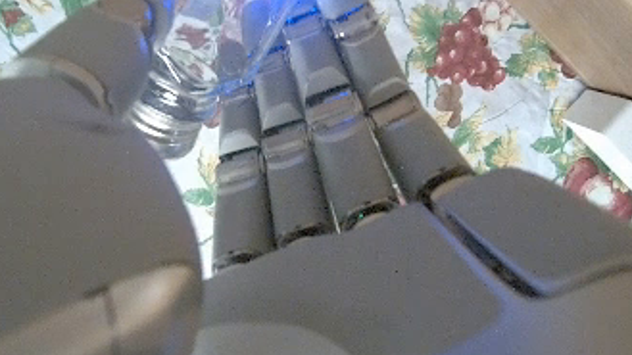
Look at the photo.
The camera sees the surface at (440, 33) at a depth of 48.3 centimeters.
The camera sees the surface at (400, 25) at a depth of 47.4 centimeters.
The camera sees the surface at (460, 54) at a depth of 49.2 centimeters.
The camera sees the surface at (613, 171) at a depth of 56.2 centimeters.
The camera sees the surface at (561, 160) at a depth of 55.0 centimeters.
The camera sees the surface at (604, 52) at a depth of 42.2 centimeters.
